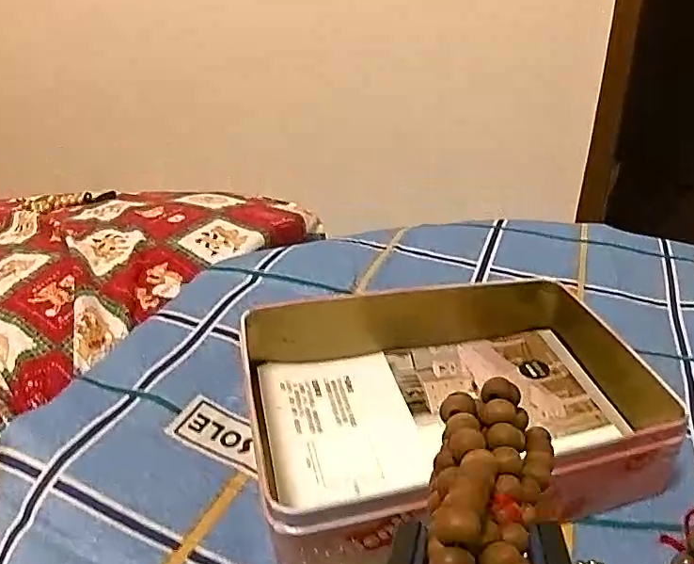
- What's the distance to the point at (212, 99) from the camera position?
- Around 1.477 meters.
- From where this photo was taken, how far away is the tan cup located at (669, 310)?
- Not in this picture.
- Let me know the depth of the open pink tin located at (647, 392).
- Around 0.263 meters.
